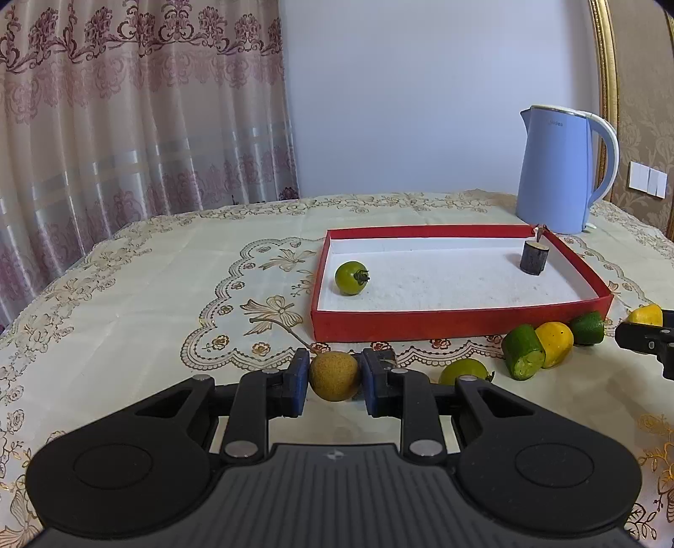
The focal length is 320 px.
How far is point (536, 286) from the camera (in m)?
0.319
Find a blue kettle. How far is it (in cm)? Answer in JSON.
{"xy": [560, 173], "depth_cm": 42.4}
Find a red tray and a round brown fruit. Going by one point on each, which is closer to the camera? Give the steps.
Red tray: pixel (459, 325), depth ≈ 25.1 cm
Round brown fruit: pixel (334, 375), depth ≈ 12.5 cm
Compare the depths: 12.5 < 25.1
Closer: round brown fruit
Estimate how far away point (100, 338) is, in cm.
28.4
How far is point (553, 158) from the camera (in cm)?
42.3
